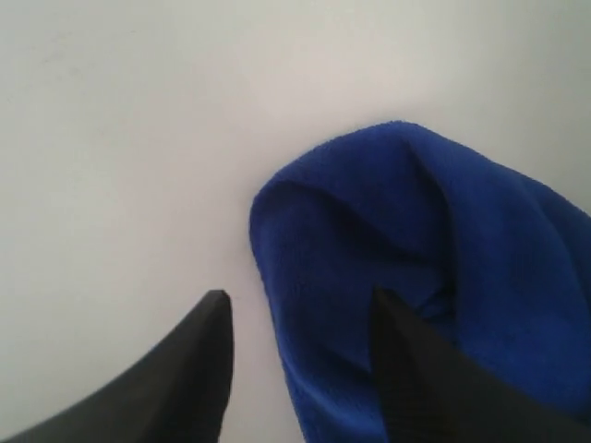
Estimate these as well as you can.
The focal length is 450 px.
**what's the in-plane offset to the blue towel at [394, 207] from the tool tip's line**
4 centimeters right / 1 centimeter up

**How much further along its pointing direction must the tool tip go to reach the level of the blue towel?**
7 centimeters

